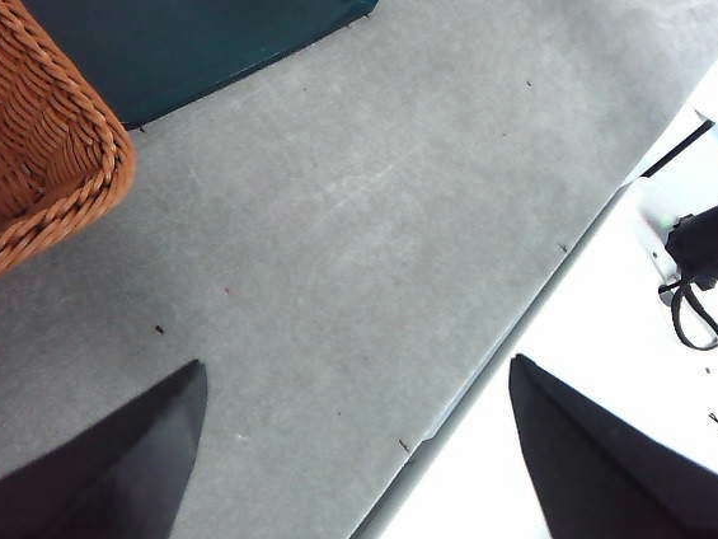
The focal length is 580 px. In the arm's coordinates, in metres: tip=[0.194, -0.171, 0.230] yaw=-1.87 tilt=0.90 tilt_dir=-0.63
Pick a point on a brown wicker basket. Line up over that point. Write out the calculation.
Brown wicker basket: at (38, 154)
Where the gripper would land: (207, 469)
Offset right in the image ≈ -0.107 m
Offset up in the image ≈ 0.144 m
Image right, in the arm's axes = (cos(yaw), sin(yaw)) = (cos(-1.87), sin(-1.87)) = (-0.295, -0.956)
Image up, in the arm's axes = (-sin(yaw), cos(yaw)) = (0.956, -0.295)
Move = offset right · image right + offset up · image up = -0.107 · (-0.295, -0.956) + 0.144 · (0.956, -0.295) = (0.169, 0.060) m
Target = tip + move = (0.194, -0.171) + (0.169, 0.060) = (0.363, -0.111) m
Distance to move = √(0.169² + 0.060²) = 0.179 m
Lined up before moving (within 0.02 m)? 0.179 ≥ 0.02, so no
